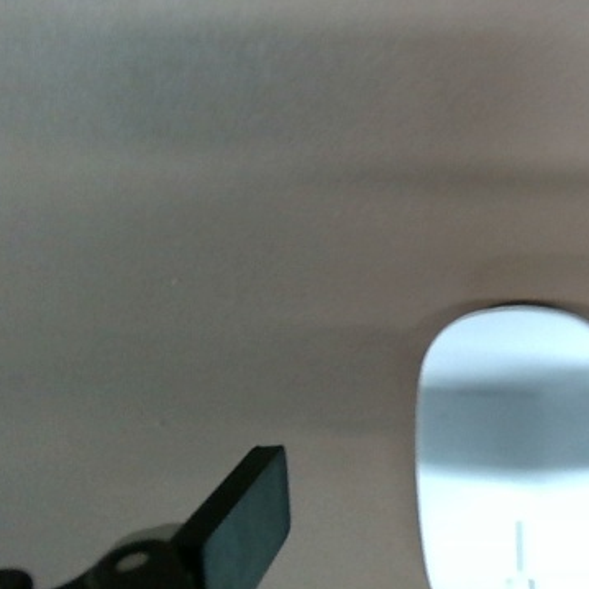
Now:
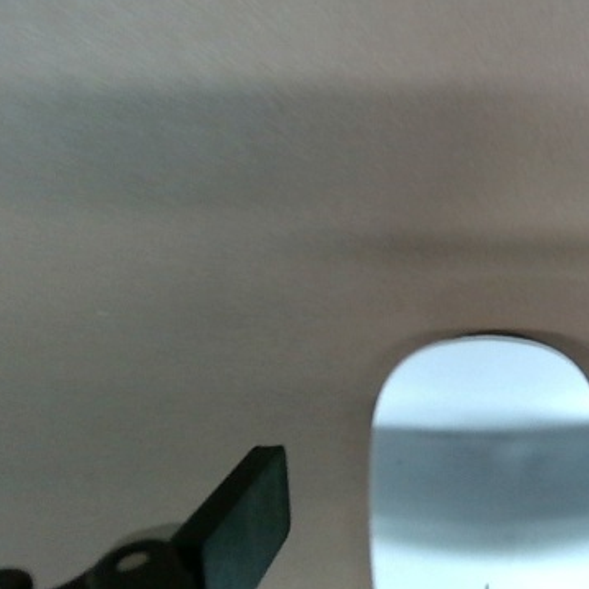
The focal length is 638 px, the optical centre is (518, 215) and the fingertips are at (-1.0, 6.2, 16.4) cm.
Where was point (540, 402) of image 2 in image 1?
[567, 360]
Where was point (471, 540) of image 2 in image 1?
[506, 482]
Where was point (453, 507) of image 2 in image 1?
[491, 454]
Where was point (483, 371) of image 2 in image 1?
[517, 334]
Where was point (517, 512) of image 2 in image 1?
[546, 457]
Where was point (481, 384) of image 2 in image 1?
[515, 347]
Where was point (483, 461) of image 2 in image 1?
[516, 414]
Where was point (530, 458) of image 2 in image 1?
[559, 410]
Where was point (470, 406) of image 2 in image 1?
[505, 366]
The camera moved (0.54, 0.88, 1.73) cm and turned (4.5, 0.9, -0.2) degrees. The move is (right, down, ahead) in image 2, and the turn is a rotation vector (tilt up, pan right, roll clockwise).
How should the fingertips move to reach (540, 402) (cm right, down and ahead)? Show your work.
Match in image 1: (567, 360)
Lens distortion: small
Corrected for the turn = (567, 360) rotated by (-4.5, -0.9, 0.2) degrees = (557, 414)
Shift in x = 557 - 540 = 17 px
Pixels from centre = 557 - 518 = 39 px
Depth = (focal length * move right - pixels from centre * move ahead) / shift = (638 * 0.54 - 39 * 1.73) / 17 = (344.52 - 67.47) / 17 = 277.05 / 17 = 16.3 cm
Right of the camera = (x - centre x) * depth / focal length = (540 - 518) * 16.3 / 638 = 0.6 cm
Down from the camera = (y - centre y) * depth / focal length = (402 - 215) * 16.3 / 638 = 4.8 cm
Offset = (right, down, depth) - fingertips = (0.6, 4.8, 16.3) - (-1.0, 6.2, 16.4) = (1.6, -1.4, -0.1) cm
Between the fingers? maybe
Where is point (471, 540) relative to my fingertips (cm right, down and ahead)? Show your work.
Match in image 1: (506, 482)
Lens distortion: small
Corrected for the turn = (506, 482) rotated by (-4.5, -0.9, 0.2) degrees = (494, 543)
Shift in x = 494 - 471 = 23 px
Pixels from centre = 494 - 518 = -24 px
Depth = (focal length * move right - pixels from centre * move ahead) / shift = (638 * 0.54 - (-24) * 1.73) / 23 = (344.52 - (-41.52)) / 23 = 386.04 / 23 = 16.8 cm
Right of the camera = (x - centre x) * depth / focal length = (471 - 518) * 16.8 / 638 = -1.2 cm
Down from the camera = (y - centre y) * depth / focal length = (540 - 215) * 16.8 / 638 = 8.6 cm
Offset = (right, down, depth) - fingertips = (-1.2, 8.6, 16.8) - (-1.0, 6.2, 16.4) = (-0.2, 2.4, 0.4) cm
Between the fingers? no
